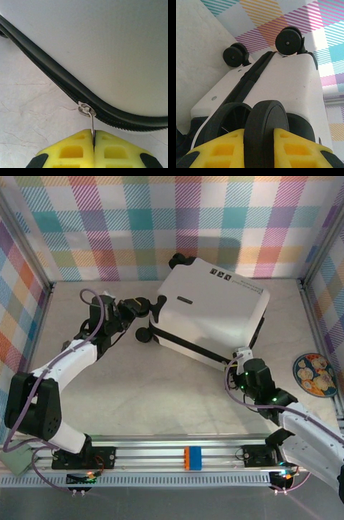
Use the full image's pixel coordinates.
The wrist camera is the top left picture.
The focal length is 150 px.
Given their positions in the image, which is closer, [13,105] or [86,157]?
[86,157]

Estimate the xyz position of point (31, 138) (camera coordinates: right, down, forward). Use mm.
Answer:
(-76, 79, 217)

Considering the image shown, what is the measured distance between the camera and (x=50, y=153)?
0.066m

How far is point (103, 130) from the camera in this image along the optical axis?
19.5cm

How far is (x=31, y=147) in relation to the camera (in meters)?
0.210

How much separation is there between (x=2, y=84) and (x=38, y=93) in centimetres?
8.6

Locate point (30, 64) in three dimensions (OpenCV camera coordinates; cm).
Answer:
(-10.3, -3.7, 29.0)

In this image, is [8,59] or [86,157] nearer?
[86,157]

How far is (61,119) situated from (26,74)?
121mm

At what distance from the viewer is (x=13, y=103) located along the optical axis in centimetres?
25.6

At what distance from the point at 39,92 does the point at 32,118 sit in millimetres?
43

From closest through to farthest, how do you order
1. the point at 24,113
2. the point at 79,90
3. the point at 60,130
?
the point at 79,90
the point at 60,130
the point at 24,113

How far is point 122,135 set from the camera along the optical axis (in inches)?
7.32

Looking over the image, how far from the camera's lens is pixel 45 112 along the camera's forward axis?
0.759 ft

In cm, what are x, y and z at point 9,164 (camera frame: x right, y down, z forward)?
(-10.1, 11.0, 20.7)

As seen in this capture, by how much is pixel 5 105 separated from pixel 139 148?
24.9cm

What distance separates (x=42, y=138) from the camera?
212mm

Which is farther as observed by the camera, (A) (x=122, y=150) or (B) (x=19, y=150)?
(B) (x=19, y=150)

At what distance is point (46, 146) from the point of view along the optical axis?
0.205 m

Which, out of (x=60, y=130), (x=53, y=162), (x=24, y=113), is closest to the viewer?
(x=53, y=162)

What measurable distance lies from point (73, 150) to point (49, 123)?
157 millimetres

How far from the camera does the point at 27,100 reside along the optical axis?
251 millimetres

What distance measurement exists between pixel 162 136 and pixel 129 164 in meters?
0.142
